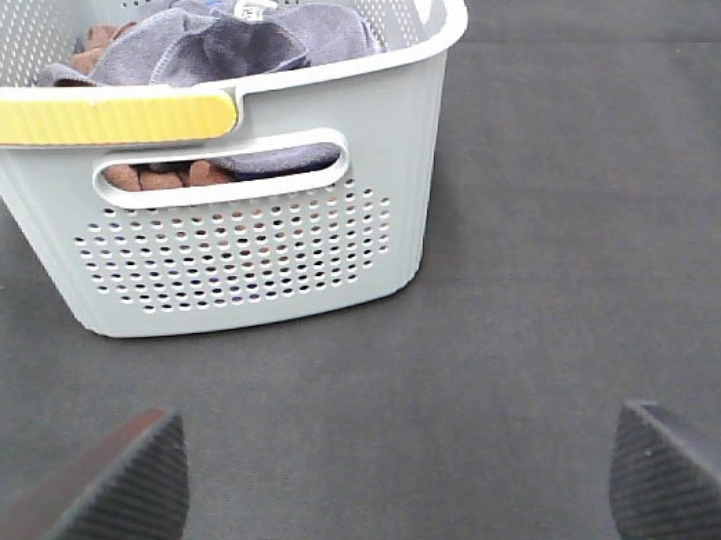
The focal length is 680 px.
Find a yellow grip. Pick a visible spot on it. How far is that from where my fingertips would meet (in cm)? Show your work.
Where the fingertips would meet: at (397, 454), depth ~ 12.1 cm
Yellow grip: at (90, 116), depth ~ 29.0 cm
Ahead = object depth - fingertip depth = 29.0 - 12.1 = 16.9 cm
Right of the fingertips ~ -12.9 cm
Down from the fingertips ~ -9.8 cm
Total distance = sqrt(ahead**2 + right**2 + down**2) = sqrt(16.9**2 + (-12.9)**2 + (-9.8)**2) = 23.4 cm
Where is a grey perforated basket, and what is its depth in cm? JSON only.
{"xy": [254, 249], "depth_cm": 38.2}
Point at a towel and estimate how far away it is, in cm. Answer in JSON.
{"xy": [221, 42], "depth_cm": 47.9}
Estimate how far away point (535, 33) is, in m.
0.703
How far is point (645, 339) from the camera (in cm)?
45.1
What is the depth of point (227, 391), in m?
0.416
